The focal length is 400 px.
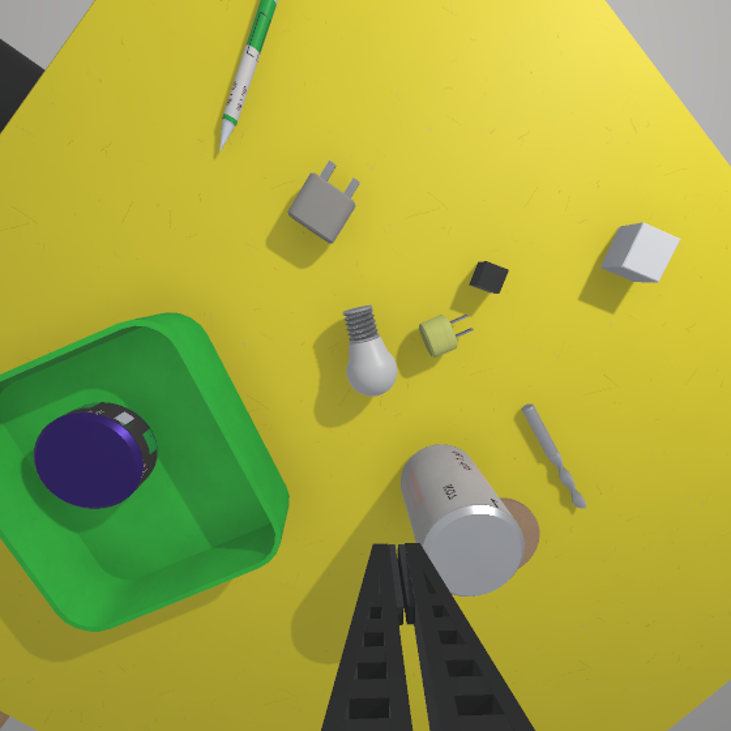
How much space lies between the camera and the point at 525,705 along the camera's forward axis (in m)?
0.46

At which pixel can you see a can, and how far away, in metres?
(461,521), 0.272 metres

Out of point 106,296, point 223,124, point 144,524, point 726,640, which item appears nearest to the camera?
point 223,124

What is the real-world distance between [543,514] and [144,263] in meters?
0.44

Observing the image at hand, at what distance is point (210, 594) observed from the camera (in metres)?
0.40

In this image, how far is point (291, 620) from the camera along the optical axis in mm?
411

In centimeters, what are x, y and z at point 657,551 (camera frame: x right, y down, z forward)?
(30.7, 19.5, 42.0)

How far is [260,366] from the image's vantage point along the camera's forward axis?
1.153 ft

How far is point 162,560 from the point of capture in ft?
1.26

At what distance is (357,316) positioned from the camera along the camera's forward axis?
316mm

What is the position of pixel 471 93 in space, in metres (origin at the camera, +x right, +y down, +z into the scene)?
(0.084, -0.214, 0.315)

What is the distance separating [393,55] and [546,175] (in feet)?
0.50

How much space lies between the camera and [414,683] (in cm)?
43.8

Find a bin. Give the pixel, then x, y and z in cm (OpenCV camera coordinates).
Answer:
(178, 503), at (-17.4, 12.8, 37.2)

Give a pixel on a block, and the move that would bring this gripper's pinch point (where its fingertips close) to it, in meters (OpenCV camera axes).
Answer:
(488, 277), offset (0.092, -0.121, 0.220)

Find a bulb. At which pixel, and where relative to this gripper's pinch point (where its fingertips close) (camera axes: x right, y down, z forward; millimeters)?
[368, 354], offset (-6, -58, 211)

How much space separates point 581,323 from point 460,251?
13.0 centimetres

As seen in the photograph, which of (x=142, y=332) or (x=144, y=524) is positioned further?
(x=144, y=524)

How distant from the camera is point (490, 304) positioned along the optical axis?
35.2cm

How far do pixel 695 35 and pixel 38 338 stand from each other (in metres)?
1.56

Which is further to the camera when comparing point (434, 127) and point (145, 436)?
point (145, 436)

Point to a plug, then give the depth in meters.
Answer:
(440, 334), 0.329 meters
